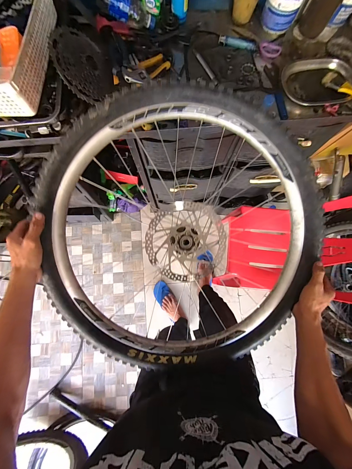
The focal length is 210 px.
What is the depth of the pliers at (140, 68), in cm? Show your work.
Edge pixels: (121, 70), (171, 67)
Actual span across the line of sight ≈ 14.0 cm
Span in the image = sqrt((171 - 121)^2 + (70 - 67)^2) = 50 px
Distance from the camera = focal length * actual span / span in the image = 210 * 14.0 / 50 = 58.8 cm
